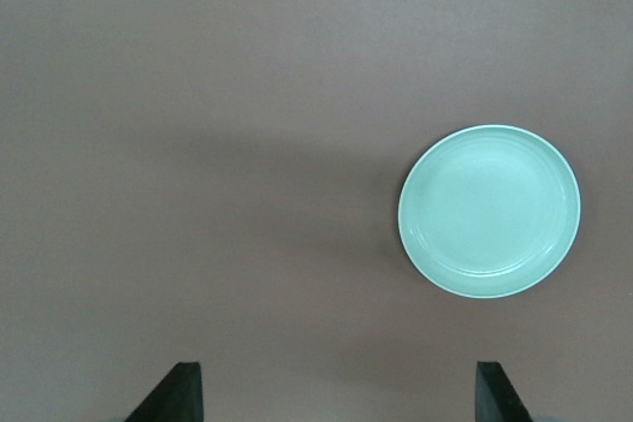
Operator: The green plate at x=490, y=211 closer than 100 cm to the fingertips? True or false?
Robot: true
